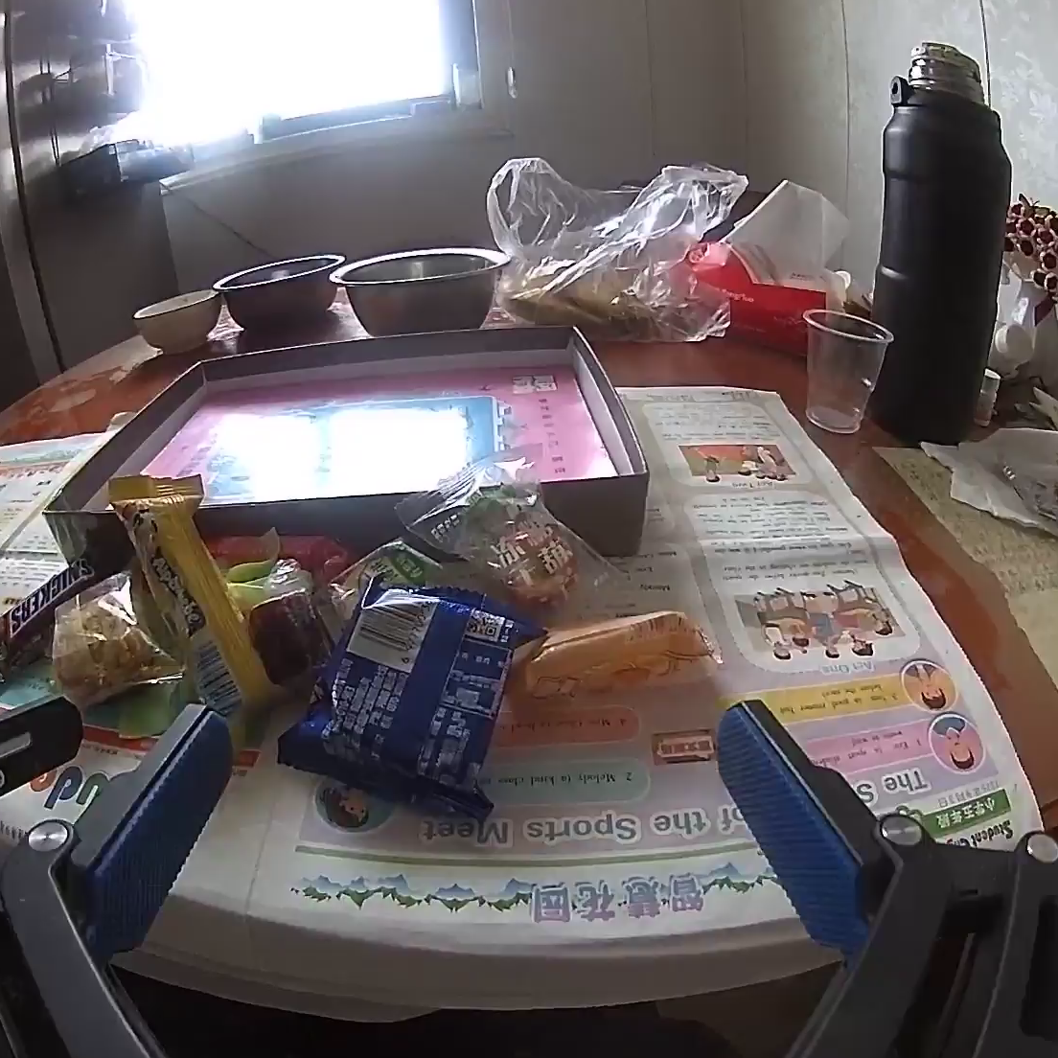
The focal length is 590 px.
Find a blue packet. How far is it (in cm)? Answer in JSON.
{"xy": [402, 713], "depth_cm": 16.7}
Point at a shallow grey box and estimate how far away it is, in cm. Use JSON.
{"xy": [605, 510], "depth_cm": 24.4}
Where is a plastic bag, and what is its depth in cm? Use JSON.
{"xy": [599, 264], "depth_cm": 42.8}
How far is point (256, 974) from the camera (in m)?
0.13
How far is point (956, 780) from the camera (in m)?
0.14
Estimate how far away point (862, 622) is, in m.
0.21
